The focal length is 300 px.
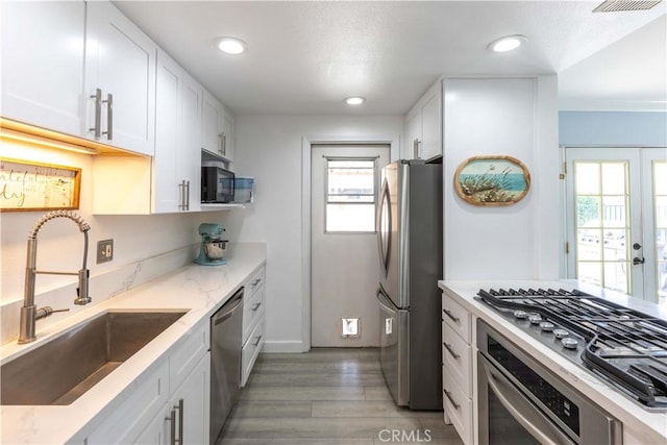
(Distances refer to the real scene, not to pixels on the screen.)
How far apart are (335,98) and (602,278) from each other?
3.17 m

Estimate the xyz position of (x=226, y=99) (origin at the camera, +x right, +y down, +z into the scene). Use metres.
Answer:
(-0.91, -1.04, 2.53)

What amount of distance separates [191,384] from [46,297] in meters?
0.71

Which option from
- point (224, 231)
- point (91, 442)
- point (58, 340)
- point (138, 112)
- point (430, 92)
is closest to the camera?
point (91, 442)

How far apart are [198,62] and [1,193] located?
1.25 metres

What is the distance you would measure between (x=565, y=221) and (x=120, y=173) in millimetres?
3730

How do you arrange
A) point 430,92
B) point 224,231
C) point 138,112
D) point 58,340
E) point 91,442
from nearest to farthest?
1. point 91,442
2. point 58,340
3. point 138,112
4. point 430,92
5. point 224,231

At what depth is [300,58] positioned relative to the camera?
5.95 ft

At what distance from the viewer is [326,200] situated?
315cm

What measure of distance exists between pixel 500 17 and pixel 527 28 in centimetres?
21

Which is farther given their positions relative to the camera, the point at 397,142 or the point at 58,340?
the point at 397,142

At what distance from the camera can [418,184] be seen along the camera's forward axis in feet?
6.82

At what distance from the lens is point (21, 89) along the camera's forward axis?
90 cm

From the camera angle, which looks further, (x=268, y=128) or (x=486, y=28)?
(x=268, y=128)

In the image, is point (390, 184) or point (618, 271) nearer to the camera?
point (390, 184)

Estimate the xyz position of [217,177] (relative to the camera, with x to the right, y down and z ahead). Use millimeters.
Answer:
(-868, -335, 2227)

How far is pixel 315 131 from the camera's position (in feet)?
9.80

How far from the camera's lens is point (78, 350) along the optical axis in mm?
1265

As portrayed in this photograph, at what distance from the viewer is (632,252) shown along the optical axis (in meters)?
2.96

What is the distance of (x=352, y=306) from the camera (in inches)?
122

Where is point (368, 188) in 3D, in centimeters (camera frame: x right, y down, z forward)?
(37, -36, 316)

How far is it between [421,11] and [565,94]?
206 cm

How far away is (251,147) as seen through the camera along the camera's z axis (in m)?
2.99
